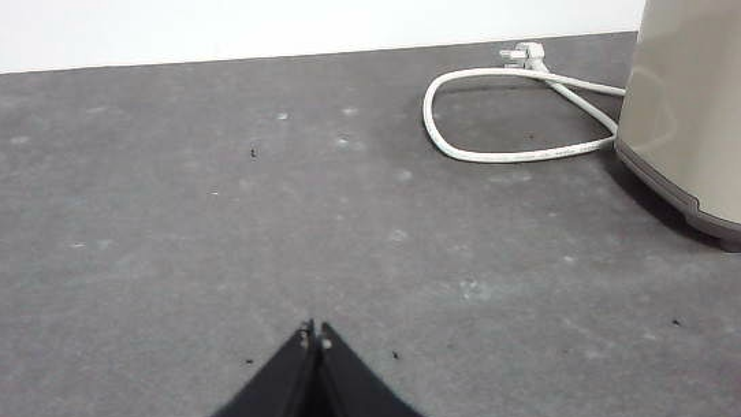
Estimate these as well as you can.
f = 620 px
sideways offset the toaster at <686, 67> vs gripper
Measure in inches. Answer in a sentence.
The left/right gap between the gripper fingers and the toaster at <686, 67> measures 8.5 inches to the right.
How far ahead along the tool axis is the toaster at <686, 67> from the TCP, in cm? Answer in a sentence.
The forward distance from the fingertips along the approach axis to the toaster at <686, 67> is 25.3 centimetres.
